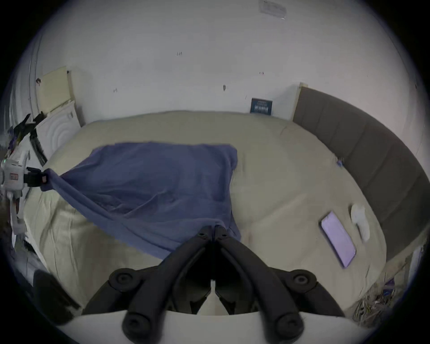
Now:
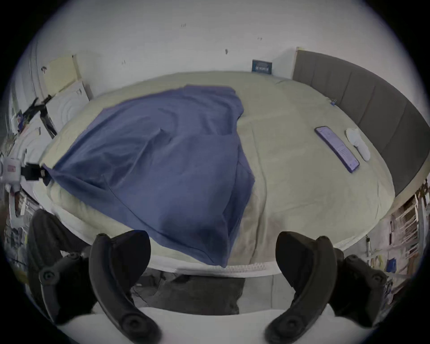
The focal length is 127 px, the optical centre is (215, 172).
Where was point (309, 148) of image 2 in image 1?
[308, 262]
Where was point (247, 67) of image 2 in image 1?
[245, 108]
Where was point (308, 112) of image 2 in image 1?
[315, 193]
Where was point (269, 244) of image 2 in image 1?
out of view
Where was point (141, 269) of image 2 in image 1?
on the gripper
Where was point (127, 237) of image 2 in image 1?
on the gripper
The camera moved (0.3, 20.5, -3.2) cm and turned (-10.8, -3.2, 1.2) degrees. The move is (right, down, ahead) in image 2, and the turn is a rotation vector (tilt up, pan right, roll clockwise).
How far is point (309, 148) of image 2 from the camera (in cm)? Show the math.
Match in image 1: (308, 262)
Lens distortion: too large to triangulate
Estimated depth ≈ 22.9 cm
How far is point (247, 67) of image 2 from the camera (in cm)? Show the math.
Match in image 1: (245, 108)
Lens distortion: too large to triangulate
Estimated depth ≈ 82.2 cm
